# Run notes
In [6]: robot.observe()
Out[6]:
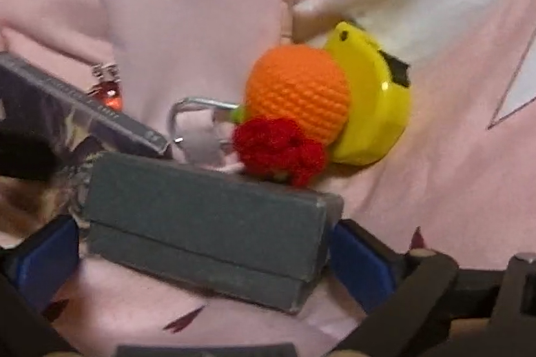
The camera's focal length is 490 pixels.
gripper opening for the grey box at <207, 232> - 3.2 cm
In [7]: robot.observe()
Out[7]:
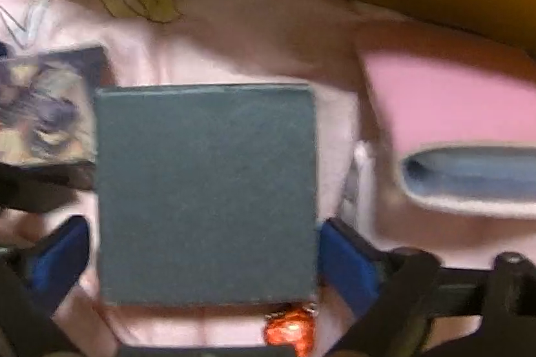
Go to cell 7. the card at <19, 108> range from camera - 17.7 cm
